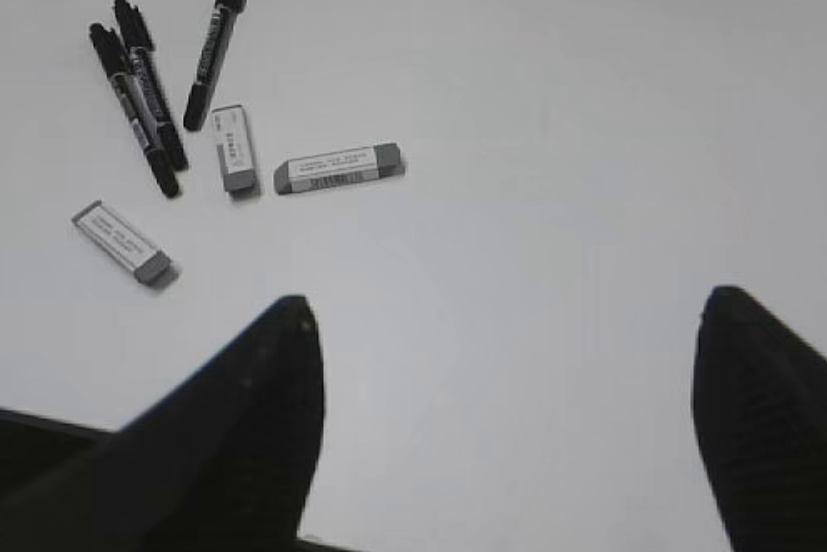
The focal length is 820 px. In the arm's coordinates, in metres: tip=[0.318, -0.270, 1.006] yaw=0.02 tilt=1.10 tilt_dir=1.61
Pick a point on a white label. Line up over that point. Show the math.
White label: at (102, 222)
Spot straight below the gripper: below the picture
Offset right in the picture ≈ -0.194 m
Offset up in the picture ≈ 0.175 m
Picture right, in the arm's axes = (cos(yaw), sin(yaw)) = (cos(0.02), sin(0.02)) = (1.000, 0.020)
Picture up, in the arm's axes = (-sin(yaw), cos(yaw)) = (-0.020, 1.000)
Move = offset right * picture right + offset up * picture up = -0.194 * (1.000, 0.020) + 0.175 * (-0.020, 1.000) = (-0.198, 0.171) m
Target = tip + move = (0.318, -0.270) + (-0.198, 0.171) = (0.120, -0.099) m
Distance to move = sqrt((-0.198)^2 + 0.171^2) = 0.262 m
Already lined up (within 0.02 m)? 0.262 >= 0.02, so no
